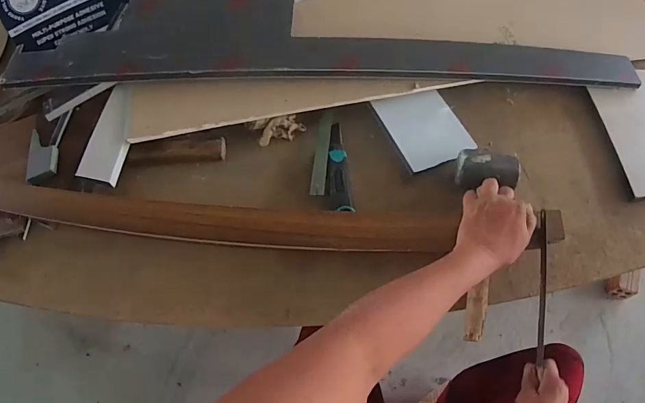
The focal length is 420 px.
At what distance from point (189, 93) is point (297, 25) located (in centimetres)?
20.8

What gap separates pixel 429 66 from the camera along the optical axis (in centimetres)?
64.0

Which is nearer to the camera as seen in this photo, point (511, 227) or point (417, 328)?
point (417, 328)

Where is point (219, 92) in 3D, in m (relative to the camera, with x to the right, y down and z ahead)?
(-0.160, -0.158, 0.610)

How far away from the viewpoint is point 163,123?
590mm

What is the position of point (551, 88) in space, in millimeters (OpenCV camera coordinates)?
(401, -192, 640)

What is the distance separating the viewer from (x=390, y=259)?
50.8 cm

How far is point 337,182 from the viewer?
577 mm

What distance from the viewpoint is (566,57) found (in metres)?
0.66

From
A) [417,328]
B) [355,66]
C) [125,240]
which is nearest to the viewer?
[417,328]

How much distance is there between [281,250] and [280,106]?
0.22 metres

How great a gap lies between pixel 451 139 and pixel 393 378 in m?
0.69

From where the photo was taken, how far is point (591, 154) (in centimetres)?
58.4

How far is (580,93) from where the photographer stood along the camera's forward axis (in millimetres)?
631

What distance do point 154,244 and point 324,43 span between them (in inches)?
15.68

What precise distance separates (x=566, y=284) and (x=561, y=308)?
0.66m

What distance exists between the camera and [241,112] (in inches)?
23.73

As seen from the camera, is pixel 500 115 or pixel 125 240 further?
pixel 500 115

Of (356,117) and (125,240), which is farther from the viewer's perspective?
(356,117)

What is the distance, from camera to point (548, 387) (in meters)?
0.43

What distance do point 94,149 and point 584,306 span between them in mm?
1249

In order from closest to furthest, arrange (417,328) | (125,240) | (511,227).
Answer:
(417,328), (511,227), (125,240)

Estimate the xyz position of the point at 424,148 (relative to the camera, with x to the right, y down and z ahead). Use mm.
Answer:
(146, -75, 585)
